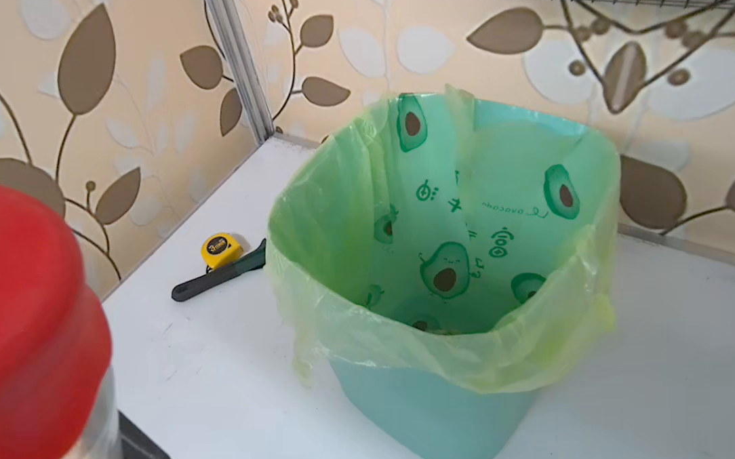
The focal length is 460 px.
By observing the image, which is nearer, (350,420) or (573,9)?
(350,420)

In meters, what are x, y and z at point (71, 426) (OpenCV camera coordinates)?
(-0.062, 0.038, 0.082)

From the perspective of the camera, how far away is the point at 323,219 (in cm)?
42.1

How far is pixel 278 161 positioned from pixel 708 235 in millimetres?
616

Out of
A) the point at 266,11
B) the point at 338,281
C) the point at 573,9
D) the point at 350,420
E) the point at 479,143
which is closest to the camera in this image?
the point at 479,143

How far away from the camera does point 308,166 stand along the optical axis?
1.312 ft

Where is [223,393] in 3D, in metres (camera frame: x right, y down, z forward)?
(-0.186, 0.198, 0.550)

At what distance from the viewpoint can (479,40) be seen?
61.3cm

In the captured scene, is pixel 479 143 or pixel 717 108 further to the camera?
pixel 717 108

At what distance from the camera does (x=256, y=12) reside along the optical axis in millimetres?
765

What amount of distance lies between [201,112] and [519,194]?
61.8 cm

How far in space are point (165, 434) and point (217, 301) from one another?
0.647ft

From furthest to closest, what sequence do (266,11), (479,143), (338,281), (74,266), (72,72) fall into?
(266,11)
(72,72)
(338,281)
(479,143)
(74,266)

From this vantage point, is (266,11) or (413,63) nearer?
(413,63)

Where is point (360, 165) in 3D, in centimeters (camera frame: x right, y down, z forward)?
(-1.1, -5.5, 44.5)

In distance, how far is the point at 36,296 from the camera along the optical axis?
75 millimetres

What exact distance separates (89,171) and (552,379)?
69.3 centimetres

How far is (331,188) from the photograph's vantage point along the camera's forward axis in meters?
0.42

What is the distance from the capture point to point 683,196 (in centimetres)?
60.9

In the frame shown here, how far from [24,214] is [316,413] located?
48.1 cm

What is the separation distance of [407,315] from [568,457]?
7.83 inches

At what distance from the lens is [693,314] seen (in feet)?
1.83

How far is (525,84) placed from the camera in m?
0.62
